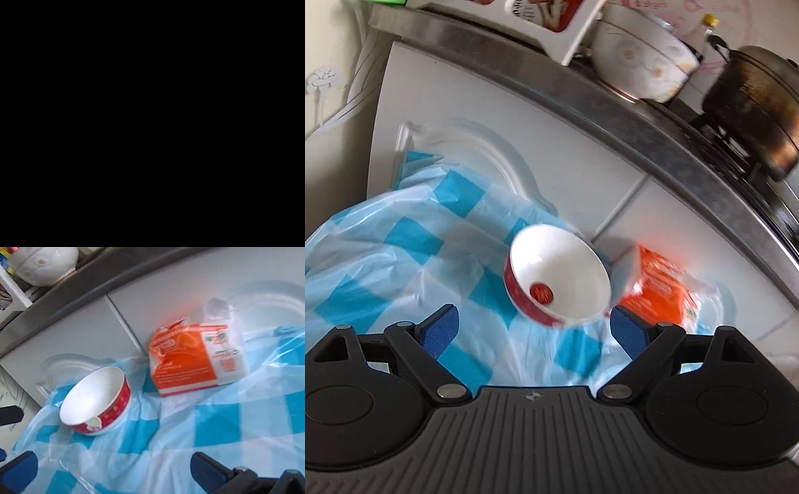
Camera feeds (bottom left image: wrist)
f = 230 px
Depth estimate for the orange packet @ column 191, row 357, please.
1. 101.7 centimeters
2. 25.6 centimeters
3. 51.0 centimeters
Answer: 2. 25.6 centimeters
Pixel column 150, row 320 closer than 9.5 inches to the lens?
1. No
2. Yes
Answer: 1. No
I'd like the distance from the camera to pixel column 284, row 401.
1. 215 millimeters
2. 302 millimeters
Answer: 1. 215 millimeters
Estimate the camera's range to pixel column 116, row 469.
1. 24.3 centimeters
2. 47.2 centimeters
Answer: 1. 24.3 centimeters
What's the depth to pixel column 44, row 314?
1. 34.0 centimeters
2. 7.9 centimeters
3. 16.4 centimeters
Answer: 1. 34.0 centimeters
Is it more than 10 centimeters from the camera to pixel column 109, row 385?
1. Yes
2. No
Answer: 1. Yes
